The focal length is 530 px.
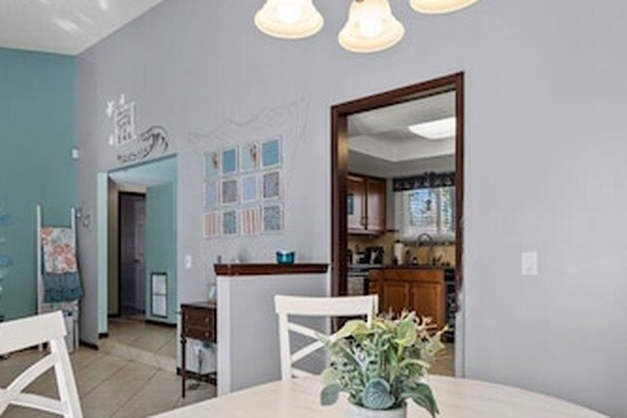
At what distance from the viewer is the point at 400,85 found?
329 cm

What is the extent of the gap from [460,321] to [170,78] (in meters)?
3.57

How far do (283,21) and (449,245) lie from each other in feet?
20.1

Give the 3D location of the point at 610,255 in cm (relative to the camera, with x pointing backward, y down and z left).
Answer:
(-245, 22, -134)

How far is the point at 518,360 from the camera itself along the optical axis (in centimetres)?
269

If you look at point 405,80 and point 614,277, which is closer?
point 614,277

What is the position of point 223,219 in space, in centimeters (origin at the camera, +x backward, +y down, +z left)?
(-448, 10, 77)

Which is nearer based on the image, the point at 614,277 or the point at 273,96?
the point at 614,277

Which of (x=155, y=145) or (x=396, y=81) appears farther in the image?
(x=155, y=145)

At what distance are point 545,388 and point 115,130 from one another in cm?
497

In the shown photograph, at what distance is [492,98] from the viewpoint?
2882 millimetres

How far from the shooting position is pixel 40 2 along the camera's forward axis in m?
5.13

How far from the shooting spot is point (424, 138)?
21.9ft

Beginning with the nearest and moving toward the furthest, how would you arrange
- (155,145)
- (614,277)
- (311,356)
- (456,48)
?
(614,277)
(456,48)
(311,356)
(155,145)

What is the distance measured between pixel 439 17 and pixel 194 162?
250cm

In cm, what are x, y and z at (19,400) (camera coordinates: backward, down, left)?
(-121, 46, 71)

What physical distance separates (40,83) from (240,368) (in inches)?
194

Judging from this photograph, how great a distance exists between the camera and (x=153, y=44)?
5335 mm

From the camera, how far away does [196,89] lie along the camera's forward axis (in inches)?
188

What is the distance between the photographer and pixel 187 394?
4.08 meters

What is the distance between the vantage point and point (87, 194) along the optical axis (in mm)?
6326

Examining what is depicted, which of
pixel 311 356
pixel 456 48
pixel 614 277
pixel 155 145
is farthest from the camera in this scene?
pixel 155 145

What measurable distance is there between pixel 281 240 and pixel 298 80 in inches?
45.9
